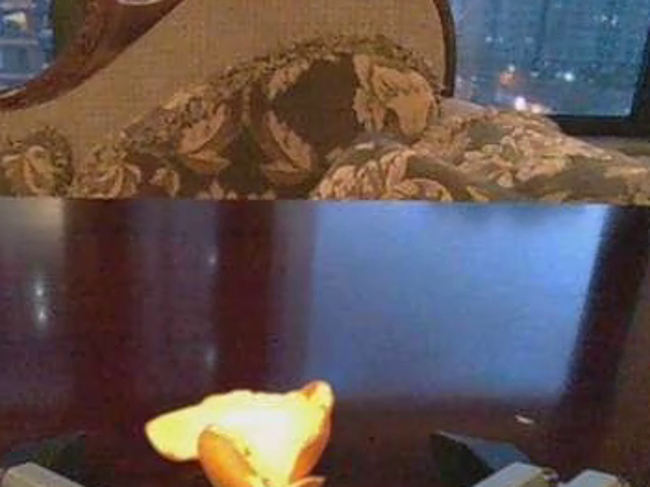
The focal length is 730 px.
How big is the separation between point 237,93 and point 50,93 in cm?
45.5

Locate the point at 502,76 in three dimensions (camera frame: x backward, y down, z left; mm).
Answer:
(-2519, -549, -578)

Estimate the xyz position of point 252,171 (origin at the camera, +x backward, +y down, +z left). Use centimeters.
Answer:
(-131.3, -13.0, 13.2)

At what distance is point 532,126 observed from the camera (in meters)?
1.266

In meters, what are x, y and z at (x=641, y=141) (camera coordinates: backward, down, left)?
(-2.669, -0.347, -1.076)

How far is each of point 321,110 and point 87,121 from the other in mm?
505

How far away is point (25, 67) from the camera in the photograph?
2187 millimetres

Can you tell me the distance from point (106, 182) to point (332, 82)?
1.449 feet

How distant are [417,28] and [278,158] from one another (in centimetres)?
45.9

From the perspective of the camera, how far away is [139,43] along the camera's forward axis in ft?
4.861

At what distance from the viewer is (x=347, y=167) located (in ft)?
3.474

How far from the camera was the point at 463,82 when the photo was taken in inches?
97.88

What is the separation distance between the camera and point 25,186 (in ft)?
4.330

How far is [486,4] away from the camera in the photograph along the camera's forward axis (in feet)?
7.943

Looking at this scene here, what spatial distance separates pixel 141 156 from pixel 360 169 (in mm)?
454

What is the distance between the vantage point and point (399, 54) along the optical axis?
4.396 feet

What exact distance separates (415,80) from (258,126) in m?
0.294

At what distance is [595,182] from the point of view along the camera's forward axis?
970 mm
